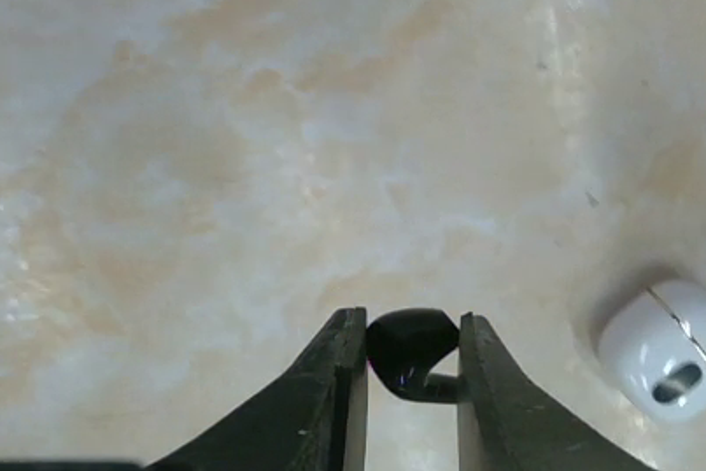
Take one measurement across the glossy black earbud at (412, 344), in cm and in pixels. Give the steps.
Physical span ≈ 1.9 cm
Endpoints: (412, 309), (412, 400)
Span in pixels = 400 - 309 = 91 px
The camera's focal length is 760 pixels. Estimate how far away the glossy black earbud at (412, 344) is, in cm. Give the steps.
Distance = focal length · physical span / span in pixels = 760 · 1.9 / 91 = 15.9 cm
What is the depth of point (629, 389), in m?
0.263
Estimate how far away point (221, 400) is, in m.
0.251
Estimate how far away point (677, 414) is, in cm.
27.0
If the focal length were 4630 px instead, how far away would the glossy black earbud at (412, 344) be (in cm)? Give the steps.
Distance = focal length · physical span / span in pixels = 4630 · 1.9 / 91 = 96.7 cm
